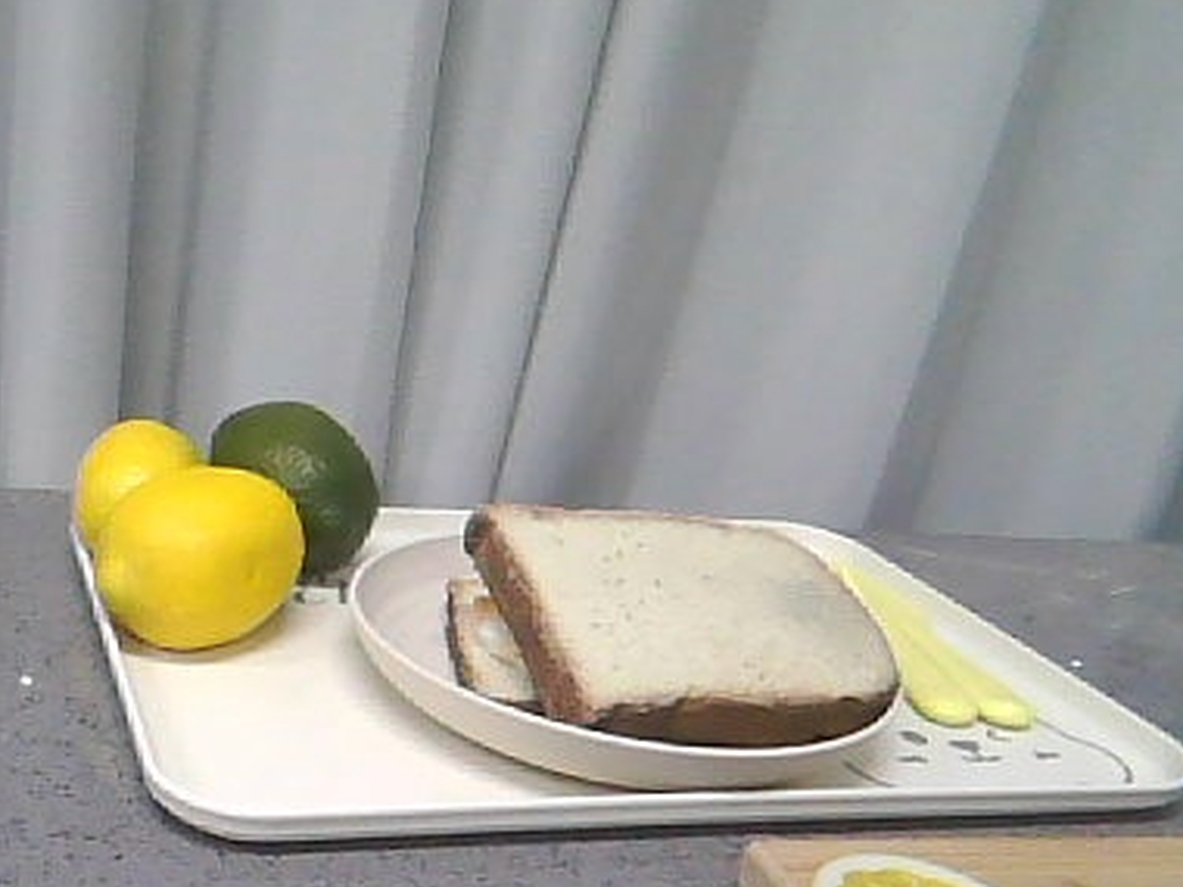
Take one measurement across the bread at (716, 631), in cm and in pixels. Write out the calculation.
Physical size ≈ 14.1 cm
Endpoints: (502, 613), (890, 646)
Size in pixels = √((890 − 502)² + (646 − 613)²) = 389 px
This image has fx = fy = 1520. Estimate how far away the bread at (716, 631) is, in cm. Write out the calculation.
Depth = focal length × physical size / size in pixels = 1520 × 14.1 / 389 = 55.1 cm
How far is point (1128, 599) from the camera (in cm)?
74.8
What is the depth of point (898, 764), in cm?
54.6
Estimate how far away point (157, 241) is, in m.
0.699
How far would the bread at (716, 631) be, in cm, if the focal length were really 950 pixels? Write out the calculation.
Depth = focal length × physical size / size in pixels = 950 × 14.1 / 389 = 34.4 cm
